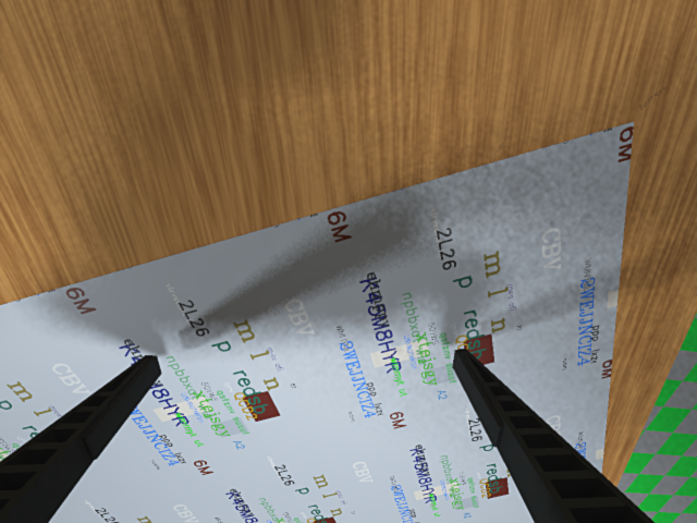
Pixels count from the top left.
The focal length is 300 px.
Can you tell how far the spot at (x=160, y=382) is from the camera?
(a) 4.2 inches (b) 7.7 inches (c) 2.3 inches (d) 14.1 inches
a
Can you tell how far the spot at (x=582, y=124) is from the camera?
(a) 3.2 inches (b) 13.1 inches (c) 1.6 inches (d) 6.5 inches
a
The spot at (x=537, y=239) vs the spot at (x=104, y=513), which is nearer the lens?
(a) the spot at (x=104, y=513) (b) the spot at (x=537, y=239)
b
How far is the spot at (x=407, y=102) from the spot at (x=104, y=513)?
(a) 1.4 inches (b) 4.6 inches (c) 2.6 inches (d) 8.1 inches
d
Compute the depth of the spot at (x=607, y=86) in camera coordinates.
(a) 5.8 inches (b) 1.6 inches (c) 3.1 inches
c
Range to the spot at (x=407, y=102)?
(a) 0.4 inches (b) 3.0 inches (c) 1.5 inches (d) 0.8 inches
b
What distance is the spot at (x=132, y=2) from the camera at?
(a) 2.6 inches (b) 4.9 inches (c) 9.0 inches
a
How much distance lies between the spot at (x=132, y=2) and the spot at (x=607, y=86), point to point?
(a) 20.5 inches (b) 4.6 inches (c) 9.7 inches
b
